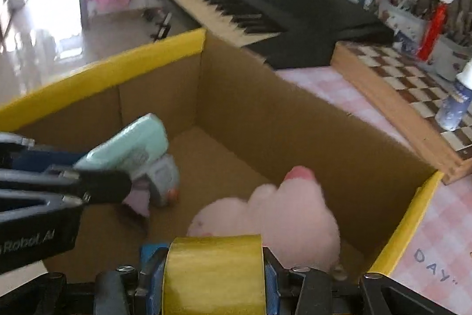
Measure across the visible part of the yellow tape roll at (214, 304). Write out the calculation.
Real size ≈ 3.5 cm
Edge pixels: (162, 293), (265, 290)
Size in the image = √((265 − 162)² + (293 − 290)²) = 103 px
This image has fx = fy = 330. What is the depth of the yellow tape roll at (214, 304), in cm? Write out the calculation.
Distance = focal length × real size / size in the image = 330 × 3.5 / 103 = 11.2 cm
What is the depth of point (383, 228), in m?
0.23
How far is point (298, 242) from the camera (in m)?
0.20
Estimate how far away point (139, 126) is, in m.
0.19
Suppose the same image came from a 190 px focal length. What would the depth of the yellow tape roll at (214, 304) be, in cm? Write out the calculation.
Distance = focal length × real size / size in the image = 190 × 3.5 / 103 = 6.5 cm
